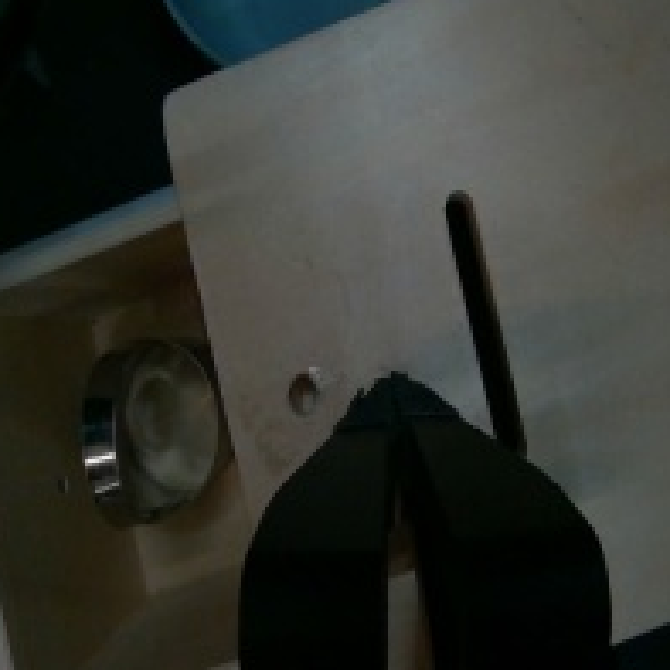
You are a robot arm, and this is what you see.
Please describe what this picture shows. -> A black gripper is positioned above a pale wooden board with a slot and a small round hole, which partly covers a wooden box containing a round metallic object.
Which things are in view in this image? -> Wooden board, wooden box, round metallic object, black gripper, part of a blue rounded object
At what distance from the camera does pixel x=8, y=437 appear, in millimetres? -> Estimated at 190 mm.
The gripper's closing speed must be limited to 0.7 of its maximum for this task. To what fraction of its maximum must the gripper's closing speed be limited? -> 0.7 of its maximum
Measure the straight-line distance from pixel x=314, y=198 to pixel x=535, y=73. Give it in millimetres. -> Looks like 65 mm.
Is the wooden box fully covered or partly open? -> The wooden box is partly open.
